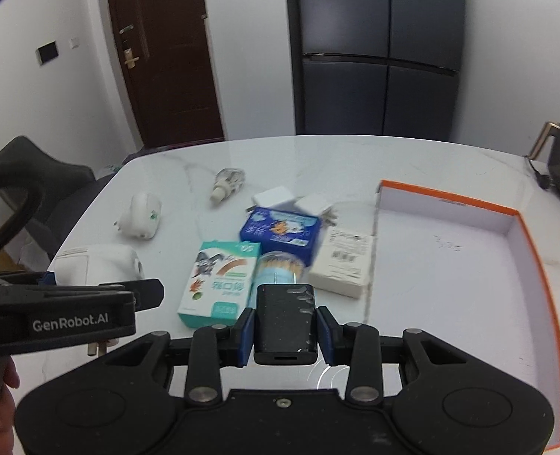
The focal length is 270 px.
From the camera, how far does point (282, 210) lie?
0.38m

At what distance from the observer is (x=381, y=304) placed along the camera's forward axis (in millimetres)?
273

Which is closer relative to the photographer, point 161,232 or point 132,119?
point 161,232

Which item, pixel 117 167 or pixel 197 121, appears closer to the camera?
pixel 117 167

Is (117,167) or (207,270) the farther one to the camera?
(117,167)

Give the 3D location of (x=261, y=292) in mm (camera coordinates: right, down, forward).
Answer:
(-10, 35, 145)

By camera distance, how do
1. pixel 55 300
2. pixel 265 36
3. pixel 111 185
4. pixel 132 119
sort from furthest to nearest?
pixel 132 119 → pixel 265 36 → pixel 111 185 → pixel 55 300

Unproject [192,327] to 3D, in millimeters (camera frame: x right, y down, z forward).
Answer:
(-92, 104, 267)

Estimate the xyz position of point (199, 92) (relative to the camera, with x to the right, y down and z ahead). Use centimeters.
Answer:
(-63.4, -108.4, 196.0)

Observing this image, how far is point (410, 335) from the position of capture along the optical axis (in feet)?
0.27

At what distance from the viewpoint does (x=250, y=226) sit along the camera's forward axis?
0.33 meters

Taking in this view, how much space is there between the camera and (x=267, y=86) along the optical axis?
1159 mm

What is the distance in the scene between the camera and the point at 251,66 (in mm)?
1094

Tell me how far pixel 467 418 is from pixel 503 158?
0.75 m

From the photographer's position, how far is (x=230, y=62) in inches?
42.48

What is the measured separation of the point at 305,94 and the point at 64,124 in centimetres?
151.9

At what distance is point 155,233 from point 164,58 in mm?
2050

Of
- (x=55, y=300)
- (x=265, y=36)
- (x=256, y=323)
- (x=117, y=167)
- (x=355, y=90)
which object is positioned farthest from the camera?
(x=117, y=167)

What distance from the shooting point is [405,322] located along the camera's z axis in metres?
0.25

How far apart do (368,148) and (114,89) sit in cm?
218.0

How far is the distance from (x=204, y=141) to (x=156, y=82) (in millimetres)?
692

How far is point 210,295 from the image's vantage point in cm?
26.2

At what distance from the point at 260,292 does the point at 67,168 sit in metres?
1.39
